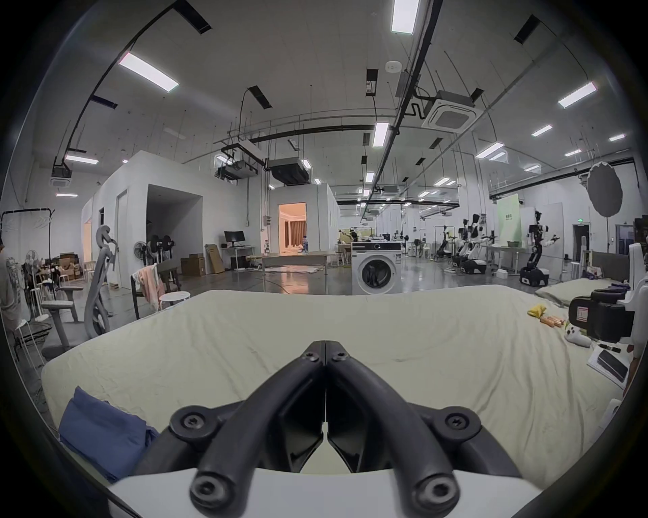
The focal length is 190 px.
- How much is the distance from pixel <215, 220> to pixel <329, 138> in m?
- 5.58 metres.
- At what distance from the camera does pixel <163, 262> appear in m?
- 1.58 metres.
- Need depth of pixel <329, 138> from the camera. Measure in m.
- 7.00 metres.
- pixel <400, 266> further than 4 metres from cam
Return a boolean.
- False
